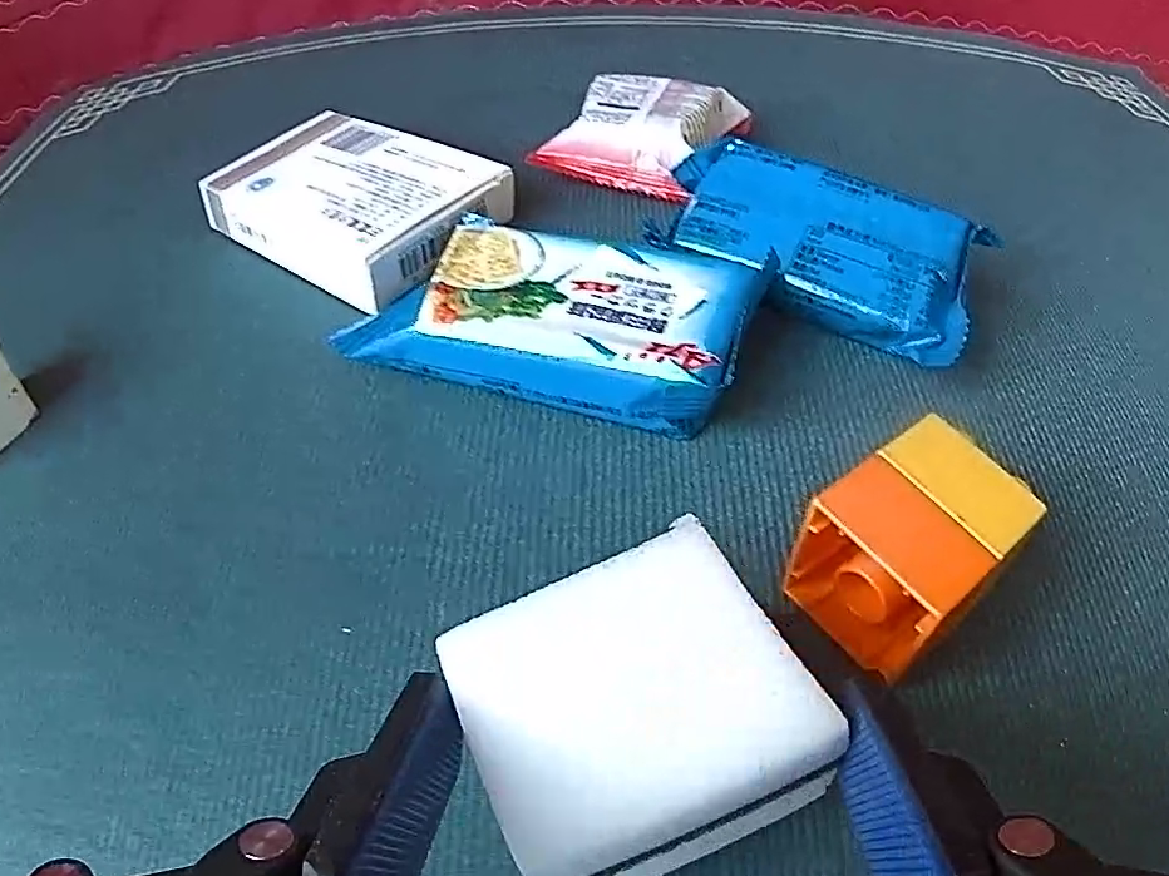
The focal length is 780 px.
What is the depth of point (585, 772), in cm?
10.1
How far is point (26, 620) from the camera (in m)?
0.143
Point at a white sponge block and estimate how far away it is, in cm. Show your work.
Location: (642, 721)
Opposite edges: (485, 787), (783, 642)
Apparent span = √((783 − 485)² + (787 − 642)²) = 331 px
Real span ≈ 4.8 cm
Depth = focal length × real span ÷ apparent span = 780 × 4.8 ÷ 331 = 11.3 cm
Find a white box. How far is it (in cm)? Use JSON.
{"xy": [356, 206], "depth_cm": 21.5}
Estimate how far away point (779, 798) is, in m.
0.106
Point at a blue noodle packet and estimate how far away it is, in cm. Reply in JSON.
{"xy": [872, 262], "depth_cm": 19.8}
